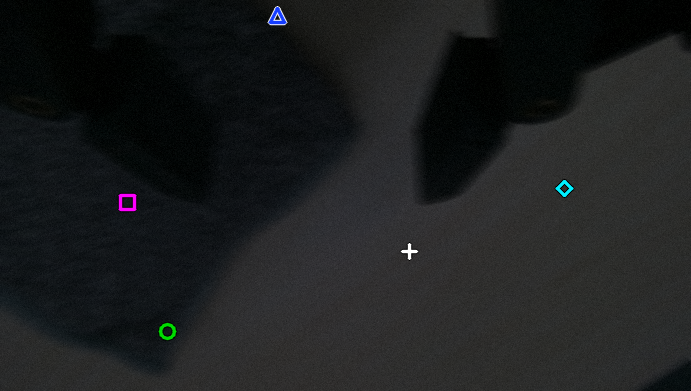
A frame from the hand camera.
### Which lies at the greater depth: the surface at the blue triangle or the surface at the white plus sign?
The surface at the white plus sign.

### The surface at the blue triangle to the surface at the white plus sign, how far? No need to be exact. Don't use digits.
Five inches.

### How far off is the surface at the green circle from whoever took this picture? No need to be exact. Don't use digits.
Six inches.

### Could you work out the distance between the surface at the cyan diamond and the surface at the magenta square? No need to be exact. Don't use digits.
Seven inches.

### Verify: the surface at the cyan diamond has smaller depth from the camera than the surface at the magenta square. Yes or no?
No.

